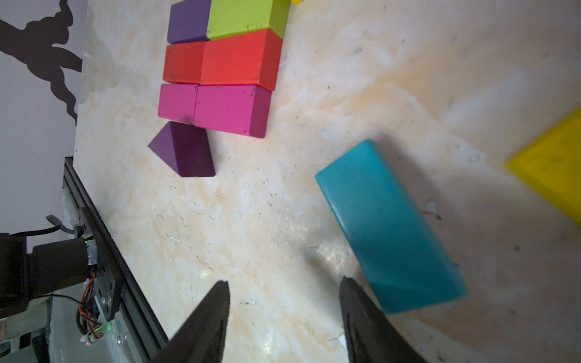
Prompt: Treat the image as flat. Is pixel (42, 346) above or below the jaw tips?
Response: below

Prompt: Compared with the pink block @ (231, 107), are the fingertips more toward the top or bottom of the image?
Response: bottom

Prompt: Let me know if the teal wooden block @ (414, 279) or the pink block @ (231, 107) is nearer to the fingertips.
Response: the teal wooden block

